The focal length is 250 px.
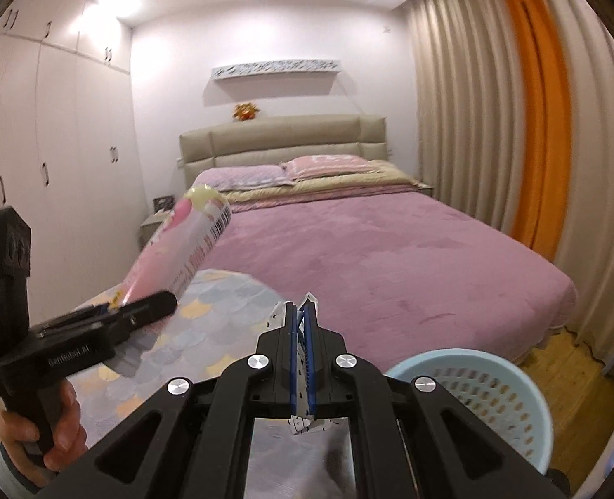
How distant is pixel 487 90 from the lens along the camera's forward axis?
4.082 feet

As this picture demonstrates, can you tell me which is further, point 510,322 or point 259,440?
point 510,322

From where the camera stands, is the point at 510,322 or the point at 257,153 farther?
the point at 257,153

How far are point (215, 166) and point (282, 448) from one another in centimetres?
214.0

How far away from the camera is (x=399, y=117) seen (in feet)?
7.59

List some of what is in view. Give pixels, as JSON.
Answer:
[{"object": "light grey-blue sleeve", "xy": [10, 476]}]

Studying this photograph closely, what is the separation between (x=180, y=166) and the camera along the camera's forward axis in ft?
7.03

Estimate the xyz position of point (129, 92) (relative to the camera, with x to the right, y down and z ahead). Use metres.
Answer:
(-1.718, -1.539, 1.661)

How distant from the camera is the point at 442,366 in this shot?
29.9 cm

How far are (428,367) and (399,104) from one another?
272.3cm

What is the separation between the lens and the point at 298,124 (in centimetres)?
205.1

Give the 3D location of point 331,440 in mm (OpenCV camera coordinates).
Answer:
(28, 208, 219)

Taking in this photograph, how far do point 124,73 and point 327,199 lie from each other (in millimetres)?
2294

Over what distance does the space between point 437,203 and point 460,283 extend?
956 mm

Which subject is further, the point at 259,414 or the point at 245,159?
the point at 245,159

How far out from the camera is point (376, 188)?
5.767ft

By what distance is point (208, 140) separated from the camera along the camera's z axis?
6.345 ft

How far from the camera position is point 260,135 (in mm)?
2008
